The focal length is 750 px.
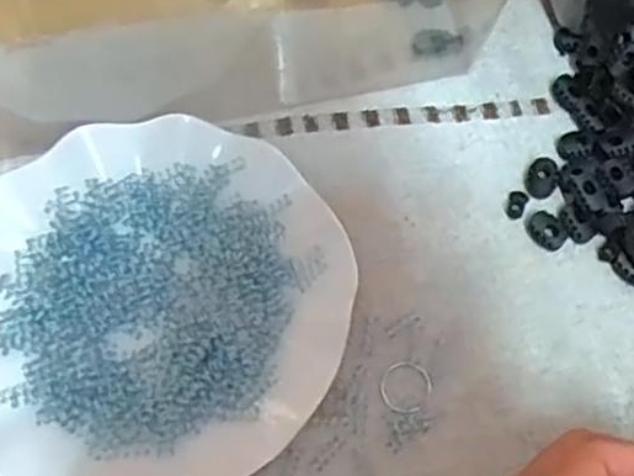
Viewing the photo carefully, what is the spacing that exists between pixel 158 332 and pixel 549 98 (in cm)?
25.1

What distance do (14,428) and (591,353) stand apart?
0.897 ft

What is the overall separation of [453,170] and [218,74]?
0.472 feet

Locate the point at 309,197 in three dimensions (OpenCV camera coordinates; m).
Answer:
(-0.003, -0.020, 0.382)

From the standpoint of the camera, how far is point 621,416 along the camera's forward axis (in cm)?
36.4

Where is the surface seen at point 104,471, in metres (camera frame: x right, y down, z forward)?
(-0.091, 0.101, 0.345)

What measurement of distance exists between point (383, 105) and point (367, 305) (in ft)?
0.382

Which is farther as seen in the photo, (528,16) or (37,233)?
(528,16)

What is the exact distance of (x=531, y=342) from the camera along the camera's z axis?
0.378m

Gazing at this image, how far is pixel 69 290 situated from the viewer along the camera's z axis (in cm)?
38.0

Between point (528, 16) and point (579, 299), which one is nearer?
point (579, 299)

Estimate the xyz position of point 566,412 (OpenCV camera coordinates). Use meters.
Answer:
(0.123, 0.086, 0.365)

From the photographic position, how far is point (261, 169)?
39.1cm

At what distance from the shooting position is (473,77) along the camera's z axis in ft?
1.415

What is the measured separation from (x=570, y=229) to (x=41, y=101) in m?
0.289

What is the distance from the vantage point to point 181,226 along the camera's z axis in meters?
0.392

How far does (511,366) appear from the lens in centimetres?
37.3

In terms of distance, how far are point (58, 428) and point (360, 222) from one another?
17.2cm

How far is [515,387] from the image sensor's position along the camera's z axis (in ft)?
1.214

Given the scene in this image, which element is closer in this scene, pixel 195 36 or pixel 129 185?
pixel 129 185

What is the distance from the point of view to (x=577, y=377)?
1.219 ft
